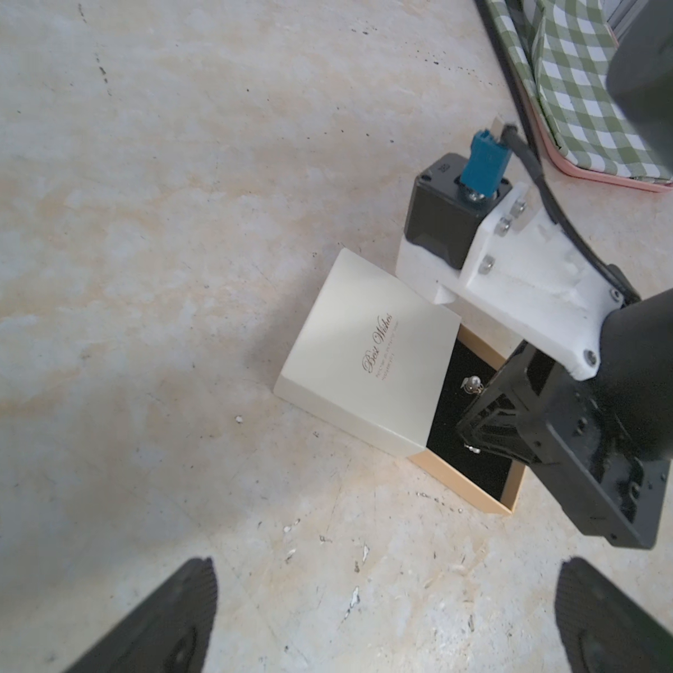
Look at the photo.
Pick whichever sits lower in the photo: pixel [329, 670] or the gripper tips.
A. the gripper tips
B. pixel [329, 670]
B.
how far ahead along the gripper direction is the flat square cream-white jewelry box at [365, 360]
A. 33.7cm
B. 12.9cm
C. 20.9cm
B.
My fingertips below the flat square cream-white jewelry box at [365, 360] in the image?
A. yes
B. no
A.
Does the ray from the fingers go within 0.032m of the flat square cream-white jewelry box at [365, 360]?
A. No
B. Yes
B.
